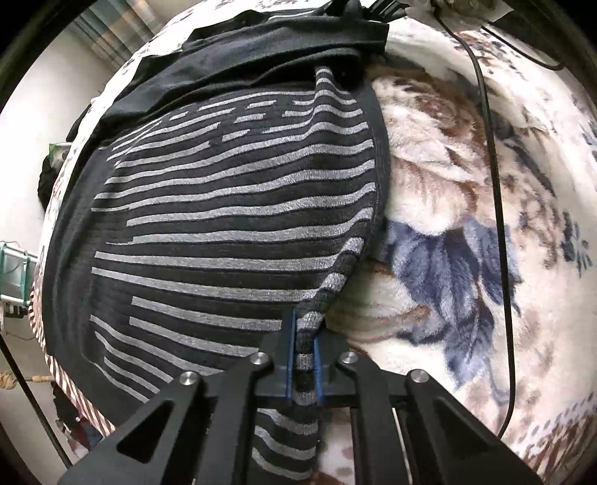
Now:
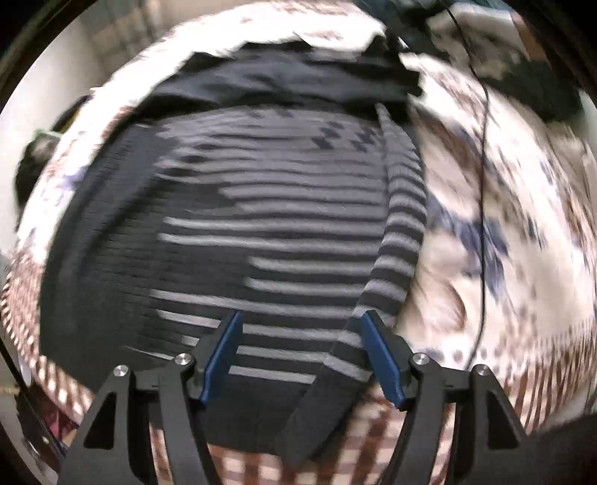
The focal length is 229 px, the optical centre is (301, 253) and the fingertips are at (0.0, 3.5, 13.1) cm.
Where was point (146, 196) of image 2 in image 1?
[86, 229]
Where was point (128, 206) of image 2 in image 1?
[76, 239]
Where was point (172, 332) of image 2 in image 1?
[101, 350]
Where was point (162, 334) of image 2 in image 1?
[97, 350]
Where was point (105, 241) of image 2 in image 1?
[69, 269]
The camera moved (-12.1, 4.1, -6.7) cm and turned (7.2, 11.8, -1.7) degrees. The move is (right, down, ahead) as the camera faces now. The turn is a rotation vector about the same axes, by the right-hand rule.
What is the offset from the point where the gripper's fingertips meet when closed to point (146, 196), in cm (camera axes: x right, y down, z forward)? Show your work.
In image 1: (86, 229)
Lens distortion: too large to triangulate
Depth by eye ≈ 19.3 cm
Right of the camera ≈ -16.2 cm
Down from the camera ≈ -6.0 cm
From the fingertips = (right, down, depth) − fingertips = (-16.2, -6.0, 19.3) − (0.0, 3.5, 13.1) = (-16.2, -9.5, 6.2) cm
Would the fingertips close on that exact spot? no
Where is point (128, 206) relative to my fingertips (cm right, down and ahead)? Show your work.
In image 1: (76, 239)
Lens distortion: too large to triangulate
Depth by eye ≈ 18.8 cm
Right of the camera ≈ -18.3 cm
Down from the camera ≈ -5.0 cm
From the fingertips = (right, down, depth) − fingertips = (-18.3, -5.0, 18.8) − (0.0, 3.5, 13.1) = (-18.3, -8.5, 5.7) cm
Would the fingertips close on that exact spot? no
